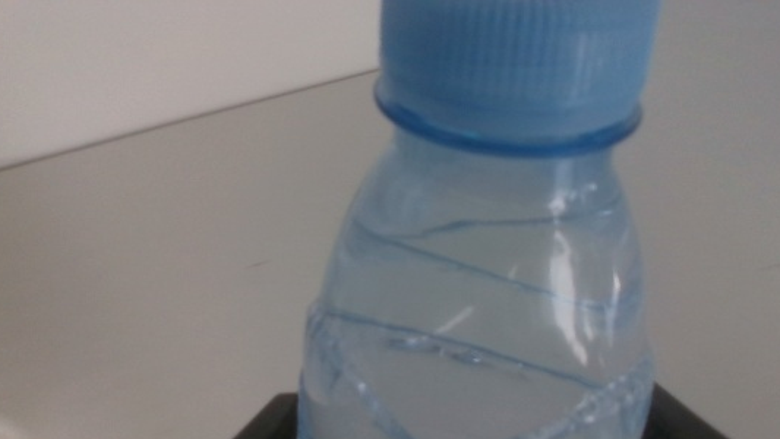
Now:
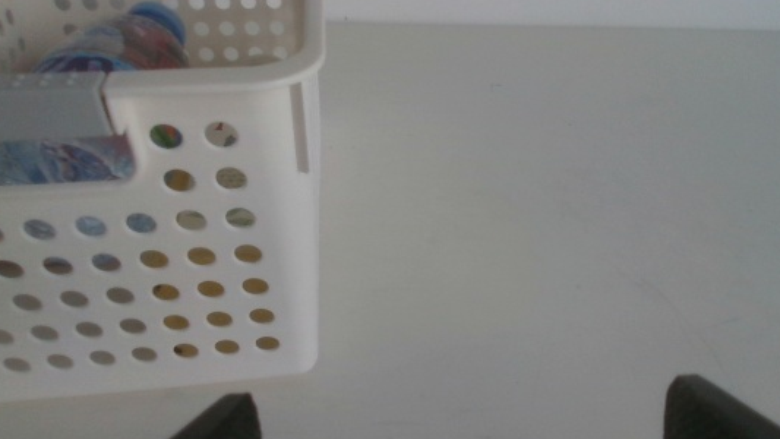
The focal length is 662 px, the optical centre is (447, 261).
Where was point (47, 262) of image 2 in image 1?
out of view
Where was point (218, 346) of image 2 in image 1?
out of view
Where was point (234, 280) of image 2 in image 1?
out of view
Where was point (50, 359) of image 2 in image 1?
out of view
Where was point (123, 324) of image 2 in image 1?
out of view
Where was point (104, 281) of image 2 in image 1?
out of view
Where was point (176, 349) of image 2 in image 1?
out of view
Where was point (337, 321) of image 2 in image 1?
out of view
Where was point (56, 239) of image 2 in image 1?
out of view
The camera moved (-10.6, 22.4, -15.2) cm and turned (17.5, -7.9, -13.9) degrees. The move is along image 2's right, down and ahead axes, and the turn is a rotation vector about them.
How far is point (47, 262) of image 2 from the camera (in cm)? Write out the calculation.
Same point in image 1: out of view, so can't triangulate
Depth by eye: about 23.0 cm
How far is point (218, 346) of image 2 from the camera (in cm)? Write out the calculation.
Same point in image 1: out of view, so can't triangulate
Depth by eye: about 26.5 cm
